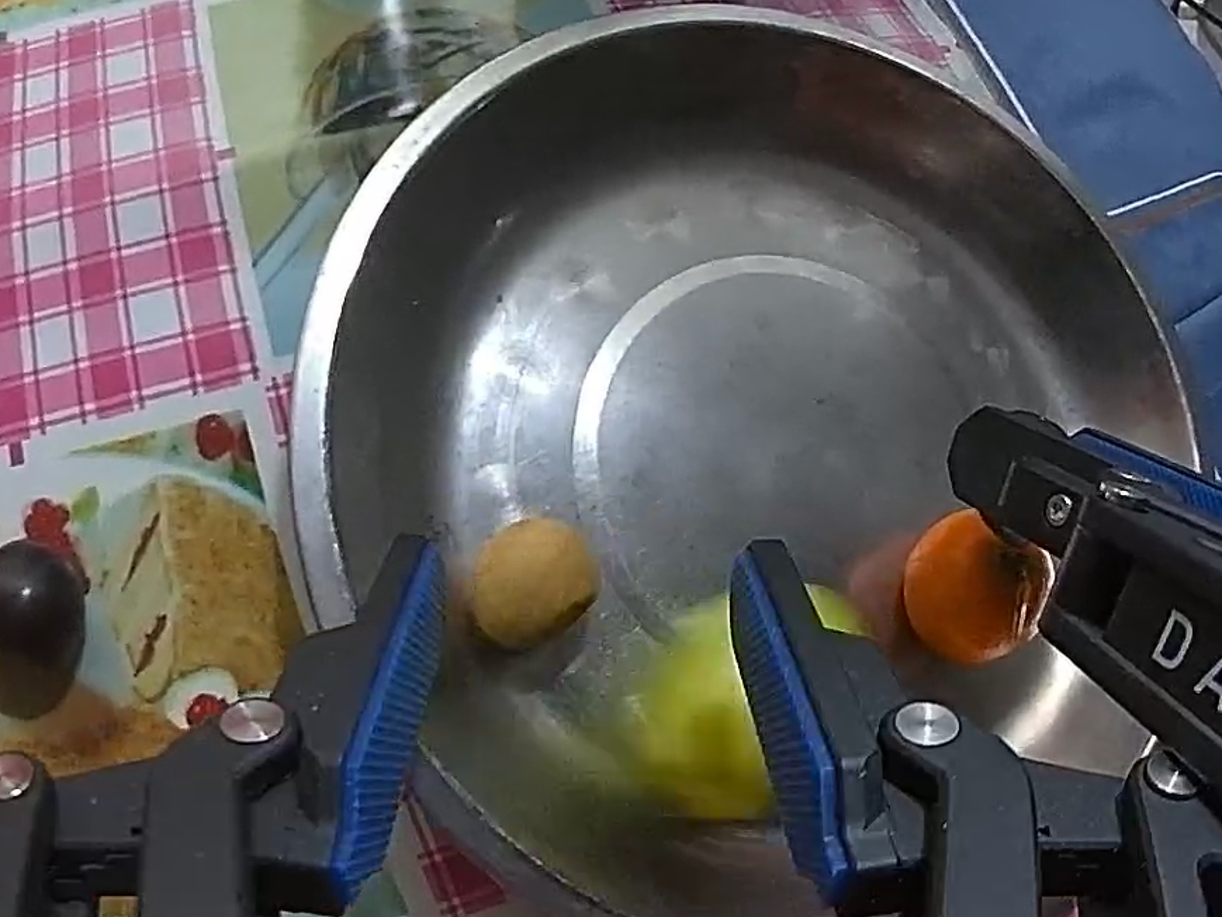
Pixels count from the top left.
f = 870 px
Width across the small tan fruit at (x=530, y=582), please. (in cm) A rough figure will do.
3 cm
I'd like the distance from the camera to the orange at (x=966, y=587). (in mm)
170 mm
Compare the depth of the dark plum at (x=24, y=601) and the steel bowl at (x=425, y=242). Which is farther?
The steel bowl
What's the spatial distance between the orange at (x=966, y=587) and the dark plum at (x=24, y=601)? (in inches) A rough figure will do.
8 in
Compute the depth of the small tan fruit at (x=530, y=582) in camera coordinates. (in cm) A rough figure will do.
16 cm
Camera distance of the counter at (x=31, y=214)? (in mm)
184 mm
